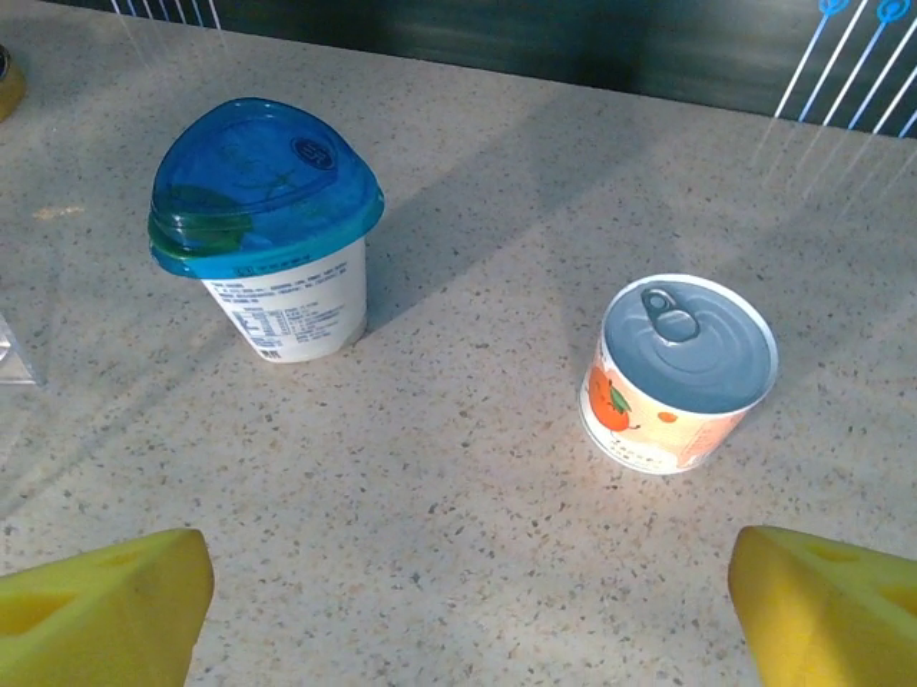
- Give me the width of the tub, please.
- It's about 11.5 centimetres across.
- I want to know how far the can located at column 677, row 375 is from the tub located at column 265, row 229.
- Somewhere around 17.7 centimetres.
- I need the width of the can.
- About 9.4 centimetres across.
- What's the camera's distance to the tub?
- About 22.1 centimetres.
